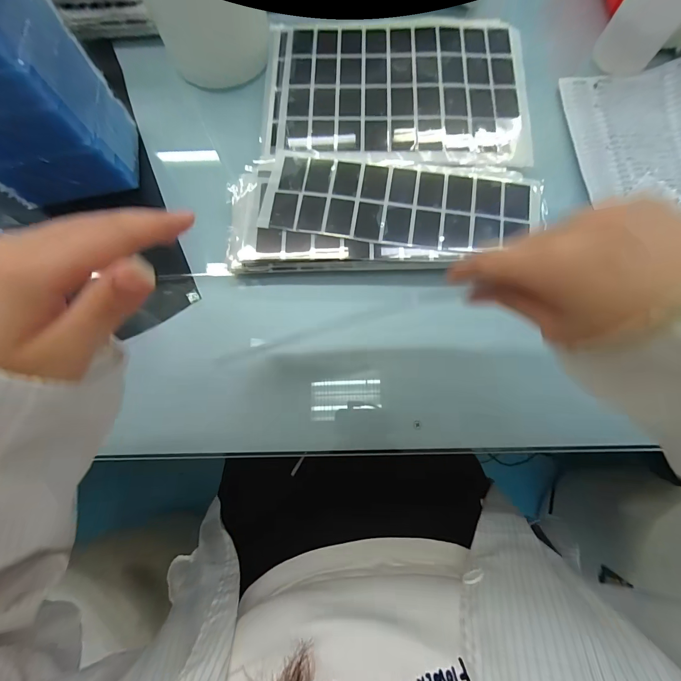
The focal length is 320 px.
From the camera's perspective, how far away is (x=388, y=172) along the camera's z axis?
33.5cm

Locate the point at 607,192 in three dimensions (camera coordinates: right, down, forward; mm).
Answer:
(288, -161, 351)

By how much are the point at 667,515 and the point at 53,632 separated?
2.614 feet

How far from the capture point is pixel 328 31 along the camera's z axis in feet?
1.273

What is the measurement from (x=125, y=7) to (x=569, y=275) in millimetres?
576

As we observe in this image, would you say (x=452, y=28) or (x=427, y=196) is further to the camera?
(x=452, y=28)

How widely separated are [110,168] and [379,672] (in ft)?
1.545

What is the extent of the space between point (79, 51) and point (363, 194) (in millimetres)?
288

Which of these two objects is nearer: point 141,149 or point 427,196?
point 427,196

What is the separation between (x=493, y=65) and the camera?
37.1cm

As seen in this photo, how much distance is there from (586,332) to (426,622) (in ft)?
0.724

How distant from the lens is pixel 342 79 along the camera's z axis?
370 millimetres

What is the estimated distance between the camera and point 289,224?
32.3 centimetres

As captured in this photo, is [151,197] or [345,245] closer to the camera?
[345,245]

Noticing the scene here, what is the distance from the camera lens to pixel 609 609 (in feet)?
0.736

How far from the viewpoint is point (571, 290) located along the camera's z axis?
0.143 meters

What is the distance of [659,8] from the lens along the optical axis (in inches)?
13.40

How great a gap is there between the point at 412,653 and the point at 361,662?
0.033m

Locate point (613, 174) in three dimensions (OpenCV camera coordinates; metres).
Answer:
(0.299, -0.184, 0.357)

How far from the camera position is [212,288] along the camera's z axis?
33.5 cm

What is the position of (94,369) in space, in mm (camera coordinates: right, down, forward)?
(-130, 15, 171)
